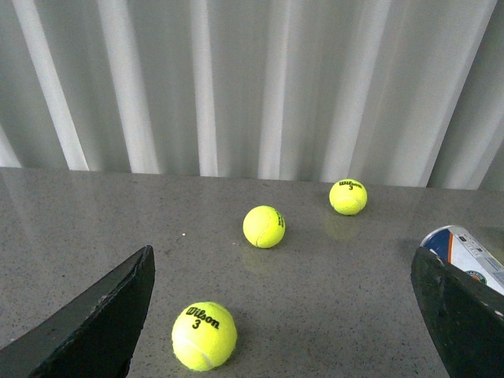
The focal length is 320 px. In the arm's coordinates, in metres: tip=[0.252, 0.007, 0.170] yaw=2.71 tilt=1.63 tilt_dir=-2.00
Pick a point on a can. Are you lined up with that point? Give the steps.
Can: pixel (450, 242)
Spot straight below the gripper: below the image
Gap right in the image: about 0.260 m
Gap up in the image: about 0.261 m
Image right, in the arm's axes = (cos(yaw), sin(yaw)) = (cos(2.71), sin(2.71)) = (-0.908, 0.418)
Image up, in the arm's axes = (-sin(yaw), cos(yaw)) = (-0.418, -0.908)
Move = gap right * image right + gap up * image up = 0.260 * (-0.908, 0.418) + 0.261 * (-0.418, -0.908) = (-0.345, -0.128) m
Target = tip + move = (0.252, 0.007) + (-0.345, -0.128) = (-0.093, -0.121) m
Distance to move = sqrt((-0.345)^2 + (-0.128)^2) = 0.368 m
Lined up (within 0.02 m)? 0.368 >= 0.02, so no
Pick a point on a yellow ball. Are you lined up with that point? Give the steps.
Yellow ball: pixel (203, 334)
Spot straight below the gripper: below the image
Gap right in the image: about -0.051 m
Gap up in the image: about 0.135 m
Image right, in the arm's axes = (cos(yaw), sin(yaw)) = (cos(2.71), sin(2.71)) = (-0.908, 0.418)
Image up, in the arm's axes = (-sin(yaw), cos(yaw)) = (-0.418, -0.908)
Move = gap right * image right + gap up * image up = -0.051 * (-0.908, 0.418) + 0.135 * (-0.418, -0.908) = (-0.010, -0.144) m
Target = tip + move = (0.252, 0.007) + (-0.010, -0.144) = (0.242, -0.137) m
Distance to move = sqrt((-0.010)^2 + (-0.144)^2) = 0.144 m
Lined up (within 0.02 m)? 0.144 >= 0.02, so no
